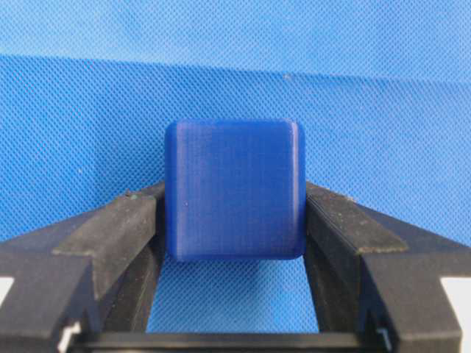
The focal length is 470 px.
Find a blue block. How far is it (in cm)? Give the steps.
Position in the image: (236, 178)
Opposite edges: (166, 191), (305, 190)
Apparent size = √((305 - 166)² + (191 - 190)²) = 139 px
Actual size ≈ 4.1 cm
Distance = focal length × actual size / apparent size = 470 × 4.1 / 139 = 13.9 cm
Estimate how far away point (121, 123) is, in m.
0.174
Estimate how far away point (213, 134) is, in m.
0.135
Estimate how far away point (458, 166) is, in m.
0.184
